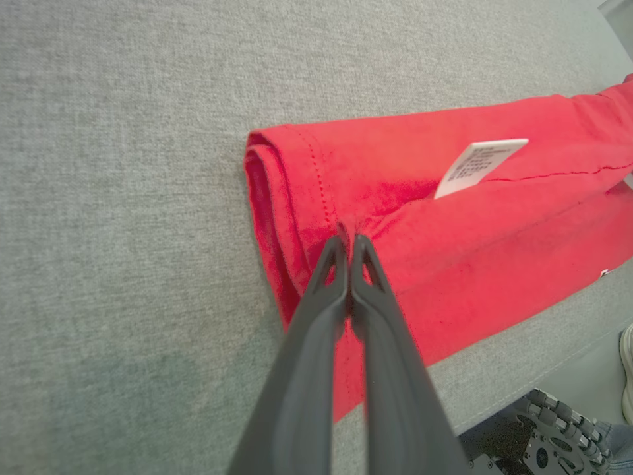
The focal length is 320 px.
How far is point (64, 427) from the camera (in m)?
0.093
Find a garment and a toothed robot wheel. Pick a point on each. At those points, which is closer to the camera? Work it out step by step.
Garment: at (477, 218), depth ≈ 14.7 cm
Toothed robot wheel: at (549, 436), depth ≈ 41.6 cm
Comparison: 14.7 < 41.6
Closer to the camera: garment
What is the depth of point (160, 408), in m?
0.106
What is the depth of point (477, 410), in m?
0.174
